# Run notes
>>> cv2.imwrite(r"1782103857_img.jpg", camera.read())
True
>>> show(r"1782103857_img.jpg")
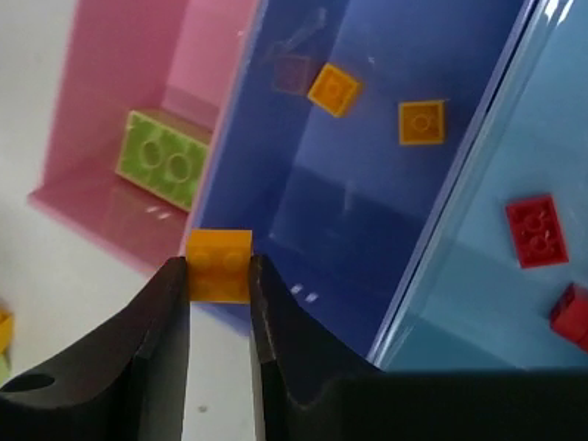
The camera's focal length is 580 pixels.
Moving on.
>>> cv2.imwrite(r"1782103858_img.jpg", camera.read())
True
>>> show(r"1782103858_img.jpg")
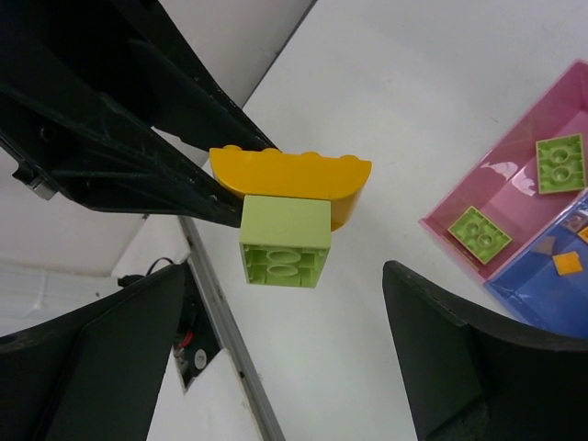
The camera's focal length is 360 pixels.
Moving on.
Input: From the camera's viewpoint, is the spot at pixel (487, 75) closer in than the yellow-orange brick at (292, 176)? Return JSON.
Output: {"answer": false}
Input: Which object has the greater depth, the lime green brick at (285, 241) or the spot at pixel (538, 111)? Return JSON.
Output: {"answer": "spot at pixel (538, 111)"}
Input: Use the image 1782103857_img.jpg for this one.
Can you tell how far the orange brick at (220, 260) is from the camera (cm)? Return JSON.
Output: {"answer_cm": 14.3}
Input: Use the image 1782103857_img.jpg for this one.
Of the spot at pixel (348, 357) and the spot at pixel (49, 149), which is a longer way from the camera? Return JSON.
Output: {"answer": "spot at pixel (49, 149)"}
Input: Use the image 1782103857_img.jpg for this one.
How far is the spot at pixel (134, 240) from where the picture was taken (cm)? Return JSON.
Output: {"answer_cm": 22.1}
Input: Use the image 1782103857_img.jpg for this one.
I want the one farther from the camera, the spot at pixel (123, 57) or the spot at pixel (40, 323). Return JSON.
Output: {"answer": "spot at pixel (40, 323)"}
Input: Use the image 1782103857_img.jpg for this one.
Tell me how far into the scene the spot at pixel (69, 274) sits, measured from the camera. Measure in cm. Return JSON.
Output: {"answer_cm": 32.8}
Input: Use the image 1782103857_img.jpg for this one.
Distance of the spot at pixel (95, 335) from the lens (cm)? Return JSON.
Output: {"answer_cm": 9.2}
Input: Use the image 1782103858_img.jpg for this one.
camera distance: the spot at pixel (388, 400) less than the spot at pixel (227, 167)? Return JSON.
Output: {"answer": false}
